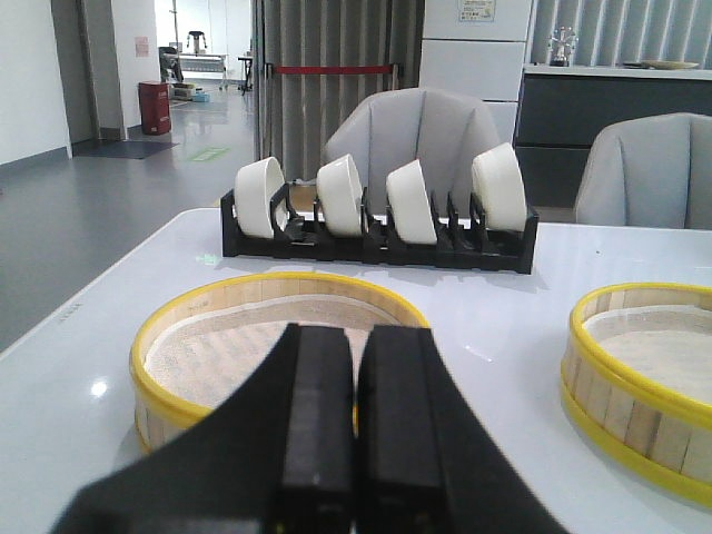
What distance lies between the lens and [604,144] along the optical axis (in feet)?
3.41

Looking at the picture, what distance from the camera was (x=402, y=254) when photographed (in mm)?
704

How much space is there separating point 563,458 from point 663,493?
62 millimetres

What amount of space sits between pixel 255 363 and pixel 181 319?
3.03 inches

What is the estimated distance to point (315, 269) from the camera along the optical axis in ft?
2.27

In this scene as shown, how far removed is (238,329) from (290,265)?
224 mm

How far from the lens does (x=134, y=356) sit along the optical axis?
36.9cm

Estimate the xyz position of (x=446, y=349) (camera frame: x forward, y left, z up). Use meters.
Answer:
(0.518, -0.085, -0.102)

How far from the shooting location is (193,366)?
1.393 ft

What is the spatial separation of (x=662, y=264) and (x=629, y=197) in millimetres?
318

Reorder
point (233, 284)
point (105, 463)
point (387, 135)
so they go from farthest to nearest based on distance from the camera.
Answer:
point (387, 135), point (233, 284), point (105, 463)

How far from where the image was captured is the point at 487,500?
0.215ft

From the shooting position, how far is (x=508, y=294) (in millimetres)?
638

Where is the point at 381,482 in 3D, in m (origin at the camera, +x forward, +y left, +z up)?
(0.069, -0.003, -0.030)

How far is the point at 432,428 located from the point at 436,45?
3.13 meters

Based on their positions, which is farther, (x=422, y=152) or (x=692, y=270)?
(x=422, y=152)

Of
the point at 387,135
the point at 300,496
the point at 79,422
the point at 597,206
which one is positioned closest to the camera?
the point at 300,496

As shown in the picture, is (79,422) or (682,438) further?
(79,422)

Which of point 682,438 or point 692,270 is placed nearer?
point 682,438

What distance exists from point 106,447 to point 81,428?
3.2cm

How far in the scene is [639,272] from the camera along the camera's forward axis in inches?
28.20

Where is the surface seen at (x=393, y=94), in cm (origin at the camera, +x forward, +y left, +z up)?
(154.3, -10.3, 41.9)

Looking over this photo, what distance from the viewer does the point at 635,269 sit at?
28.52 inches
